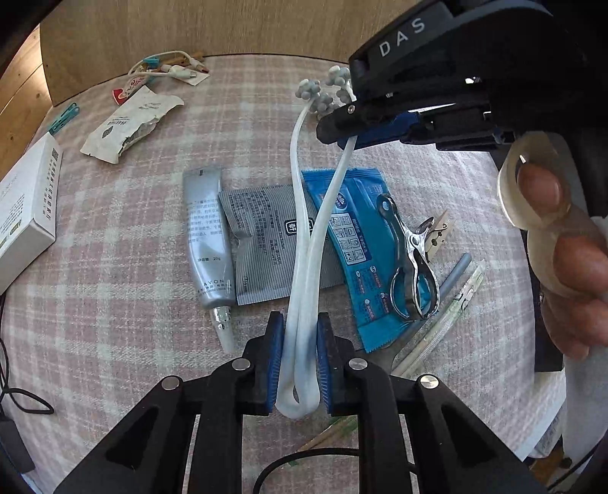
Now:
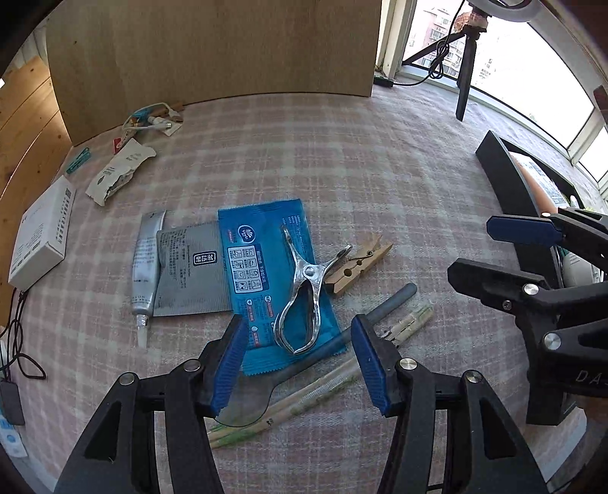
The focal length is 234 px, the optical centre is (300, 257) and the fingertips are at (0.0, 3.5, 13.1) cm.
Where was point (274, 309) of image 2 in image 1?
[381, 280]
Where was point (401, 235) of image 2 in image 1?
[454, 211]
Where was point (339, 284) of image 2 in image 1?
[430, 253]
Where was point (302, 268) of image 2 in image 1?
[409, 237]
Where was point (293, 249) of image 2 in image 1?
[397, 218]
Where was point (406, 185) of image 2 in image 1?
[448, 167]
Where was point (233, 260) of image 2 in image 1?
[334, 228]
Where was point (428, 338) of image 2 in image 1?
[480, 299]
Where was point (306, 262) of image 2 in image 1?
[409, 231]
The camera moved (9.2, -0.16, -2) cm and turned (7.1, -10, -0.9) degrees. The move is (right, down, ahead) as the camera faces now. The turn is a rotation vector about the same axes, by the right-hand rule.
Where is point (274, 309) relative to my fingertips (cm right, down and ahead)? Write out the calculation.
Same point in image 1: (381, 280)
Lens distortion: small
Without the rotation = (381, 280) rotated by (-7.1, 10, 0.9) degrees = (432, 315)
Shift in x = 432 − 274 = 158 px
Pixels from centre = 432 − 300 = 132 px
Depth = (focal length × move right − pixels from centre × move ahead) ÷ shift = (234 × 9.2 − 132 × (-2)) ÷ 158 = (2152.8 − (-264)) ÷ 158 = 2416.8 ÷ 158 = 15.3 cm
Right of the camera = (x − centre x) × depth ÷ focal length = (274 − 300) × 15.3 ÷ 234 = -1.7 cm
Down from the camera = (y − centre y) × depth ÷ focal length = (309 − 257) × 15.3 ÷ 234 = 3.4 cm
Offset = (right, down, depth) − fingertips = (-1.7, 3.4, 15.3) − (0.0, 3.5, 13.1) = (-1.7, -0.1, 2.2) cm
If I closed now, would that point be between the fingertips? no
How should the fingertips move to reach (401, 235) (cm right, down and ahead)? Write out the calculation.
Same point in image 1: (454, 211)
Lens distortion: too large to triangulate
Depth ≈ 17.7 cm
Right of the camera ≈ 8.2 cm
Down from the camera ≈ -1.8 cm
Offset = (right, down, depth) − fingertips = (8.2, -1.8, 17.7) − (0.0, 3.5, 13.1) = (8.2, -5.3, 4.6) cm
If I closed now, would that point be between the fingertips? no
